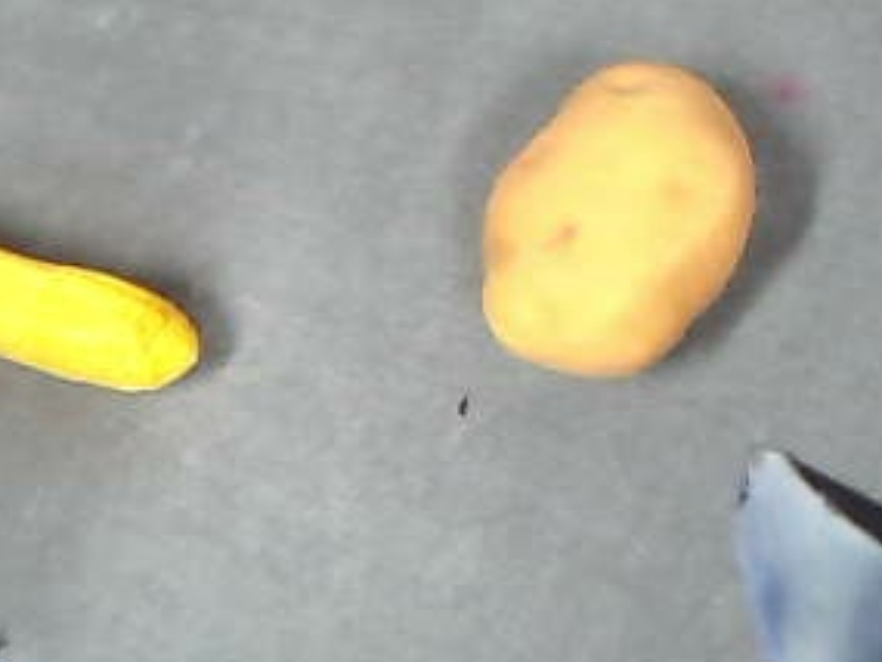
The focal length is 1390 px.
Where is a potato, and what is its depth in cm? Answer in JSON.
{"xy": [617, 221], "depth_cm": 36.2}
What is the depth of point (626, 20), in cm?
44.3
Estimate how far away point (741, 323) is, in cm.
39.6
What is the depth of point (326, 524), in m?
0.416
